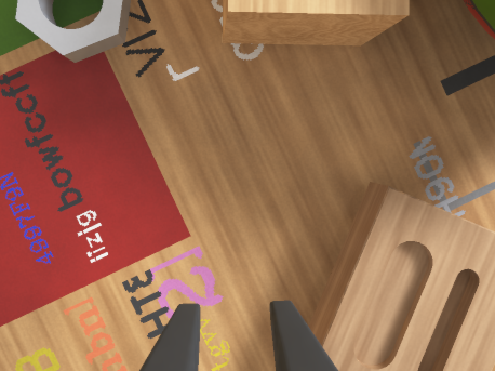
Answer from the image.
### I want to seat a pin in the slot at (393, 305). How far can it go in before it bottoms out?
0.4cm.

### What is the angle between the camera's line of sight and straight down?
6 deg.

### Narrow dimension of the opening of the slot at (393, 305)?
1.4cm.

